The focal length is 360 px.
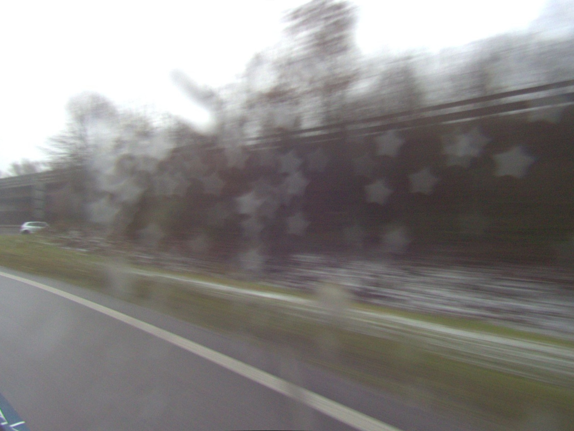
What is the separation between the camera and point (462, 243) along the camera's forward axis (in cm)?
896

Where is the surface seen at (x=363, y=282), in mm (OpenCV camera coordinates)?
(1921, 1623, 9052)

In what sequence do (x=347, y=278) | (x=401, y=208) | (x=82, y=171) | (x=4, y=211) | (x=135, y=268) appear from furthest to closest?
(x=4, y=211) → (x=82, y=171) → (x=135, y=268) → (x=401, y=208) → (x=347, y=278)

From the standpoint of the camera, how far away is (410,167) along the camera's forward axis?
10.4 metres

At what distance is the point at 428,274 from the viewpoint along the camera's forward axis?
855 centimetres

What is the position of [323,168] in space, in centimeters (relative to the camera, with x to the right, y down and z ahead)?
(121, -152, 1199)

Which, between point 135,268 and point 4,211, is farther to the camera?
point 4,211

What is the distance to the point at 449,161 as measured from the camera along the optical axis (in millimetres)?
9268

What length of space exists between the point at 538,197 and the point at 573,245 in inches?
44.5

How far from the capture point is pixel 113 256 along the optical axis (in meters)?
15.9

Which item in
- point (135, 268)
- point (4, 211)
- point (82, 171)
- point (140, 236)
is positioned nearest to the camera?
point (135, 268)

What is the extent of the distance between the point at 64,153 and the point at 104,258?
1049cm

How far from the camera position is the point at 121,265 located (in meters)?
14.7

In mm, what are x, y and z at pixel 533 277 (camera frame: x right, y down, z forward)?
(4851, 1190, 7259)

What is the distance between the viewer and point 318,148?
39.4ft

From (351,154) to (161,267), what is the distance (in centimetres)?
813

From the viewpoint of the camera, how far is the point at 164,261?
548 inches

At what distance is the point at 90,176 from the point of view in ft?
72.9

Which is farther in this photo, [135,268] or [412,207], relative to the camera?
[135,268]

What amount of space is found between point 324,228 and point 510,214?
4.83 m

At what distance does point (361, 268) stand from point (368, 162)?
3303mm

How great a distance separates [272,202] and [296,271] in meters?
4.66

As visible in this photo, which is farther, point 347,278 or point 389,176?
point 389,176
